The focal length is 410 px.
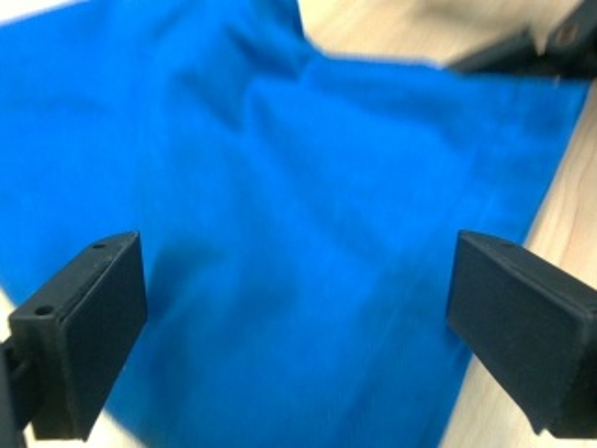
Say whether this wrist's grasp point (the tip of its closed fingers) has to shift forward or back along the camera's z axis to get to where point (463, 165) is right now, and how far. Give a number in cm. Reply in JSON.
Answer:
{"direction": "forward", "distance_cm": 2.7}

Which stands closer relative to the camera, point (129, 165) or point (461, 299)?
point (461, 299)

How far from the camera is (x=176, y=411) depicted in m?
0.088

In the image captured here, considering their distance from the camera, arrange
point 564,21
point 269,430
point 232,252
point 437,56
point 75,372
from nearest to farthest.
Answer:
point 75,372 → point 269,430 → point 232,252 → point 564,21 → point 437,56

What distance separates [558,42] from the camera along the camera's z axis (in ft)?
0.427

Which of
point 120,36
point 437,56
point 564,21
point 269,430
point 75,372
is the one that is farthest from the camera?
point 437,56

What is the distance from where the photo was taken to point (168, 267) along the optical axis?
108 mm

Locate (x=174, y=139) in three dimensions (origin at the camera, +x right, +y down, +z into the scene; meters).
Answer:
(-0.044, -0.030, 0.140)

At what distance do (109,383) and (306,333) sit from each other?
0.149ft

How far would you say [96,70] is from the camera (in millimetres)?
165

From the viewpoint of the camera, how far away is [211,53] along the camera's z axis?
0.165m

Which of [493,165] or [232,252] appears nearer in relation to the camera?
[232,252]

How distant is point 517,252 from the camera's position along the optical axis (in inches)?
3.29

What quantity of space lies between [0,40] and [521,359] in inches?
8.72

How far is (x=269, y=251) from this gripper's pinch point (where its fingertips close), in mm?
8

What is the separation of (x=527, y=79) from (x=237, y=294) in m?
0.124

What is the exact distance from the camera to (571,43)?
0.125 m

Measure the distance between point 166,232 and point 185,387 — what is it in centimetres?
4.5

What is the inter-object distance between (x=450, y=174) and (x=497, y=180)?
15 millimetres

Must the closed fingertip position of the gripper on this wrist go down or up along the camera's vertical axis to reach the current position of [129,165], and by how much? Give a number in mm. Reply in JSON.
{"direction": "up", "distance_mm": 28}

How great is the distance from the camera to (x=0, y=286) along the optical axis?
11.0cm

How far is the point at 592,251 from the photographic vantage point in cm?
14.2

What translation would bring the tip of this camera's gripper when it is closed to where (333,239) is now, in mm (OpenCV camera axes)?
(10, -3, 5)

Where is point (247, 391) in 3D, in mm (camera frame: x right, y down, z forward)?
(-12, 38, 91)

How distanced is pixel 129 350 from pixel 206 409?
22 millimetres

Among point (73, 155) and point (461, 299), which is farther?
point (73, 155)

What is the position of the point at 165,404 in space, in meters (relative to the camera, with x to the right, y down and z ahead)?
(-0.030, 0.041, 0.089)
